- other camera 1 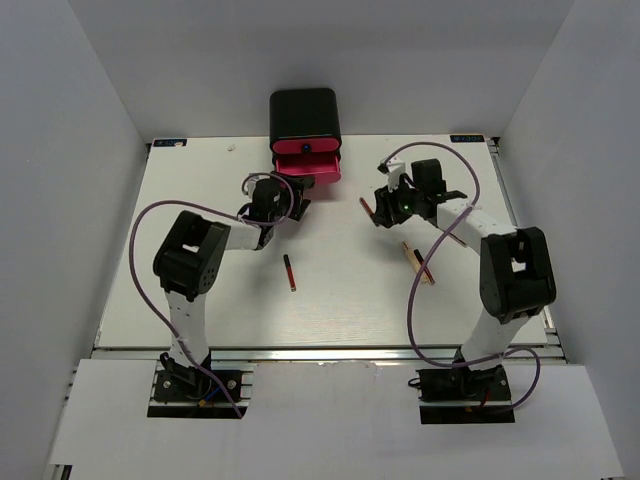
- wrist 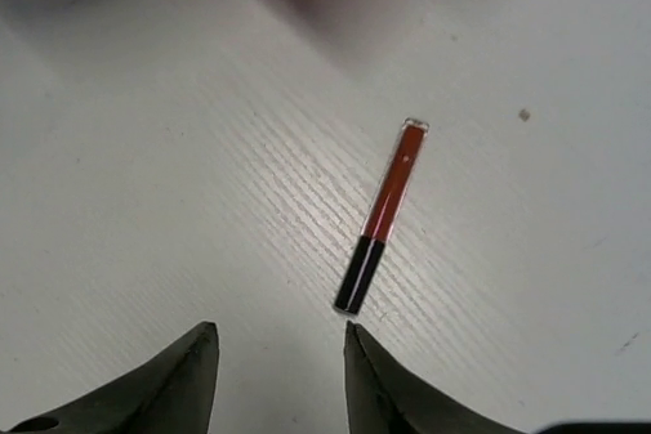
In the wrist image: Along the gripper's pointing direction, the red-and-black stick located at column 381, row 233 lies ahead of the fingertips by 9.8 cm.
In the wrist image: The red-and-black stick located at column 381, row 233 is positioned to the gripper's right.
